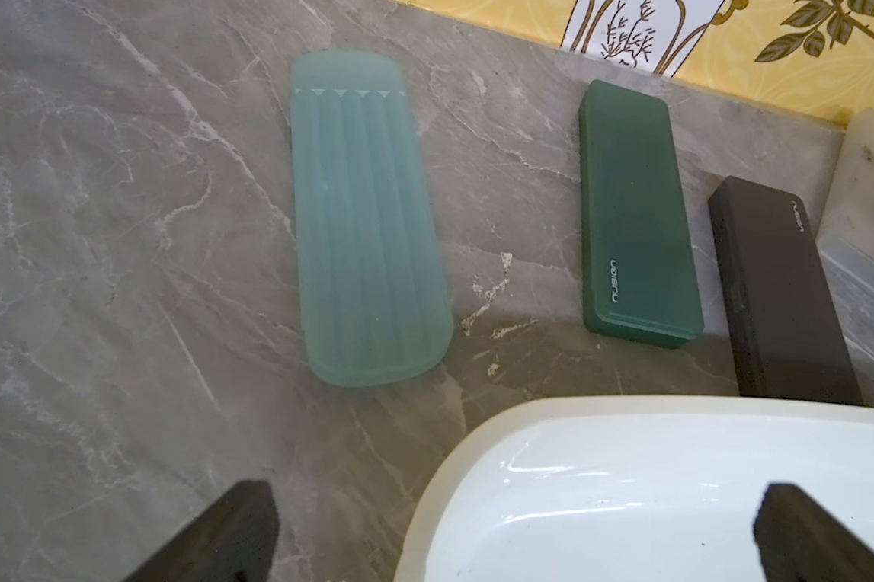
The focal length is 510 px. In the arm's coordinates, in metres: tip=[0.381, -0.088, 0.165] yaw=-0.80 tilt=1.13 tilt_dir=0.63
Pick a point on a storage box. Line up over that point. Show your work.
Storage box: pixel (642, 570)
Spot straight below the gripper: (438, 557)
Offset right in the image ≈ 0.111 m
Offset up in the image ≈ 0.004 m
Image right, in the arm's axes = (cos(yaw), sin(yaw)) = (cos(-0.80), sin(-0.80)) = (0.697, -0.717)
Image up, in the arm's axes = (-sin(yaw), cos(yaw)) = (0.717, 0.697)
Move = offset right × image right + offset up × image up = 0.111 × (0.697, -0.717) + 0.004 × (0.717, 0.697) = (0.080, -0.077) m
New position = tip + move = (0.381, -0.088) + (0.080, -0.077) = (0.461, -0.165) m
Length of the move = √(0.080² + (-0.077)²) = 0.111 m
Lined up before moving (within 0.02 m)? 0.111 ≥ 0.02, so no
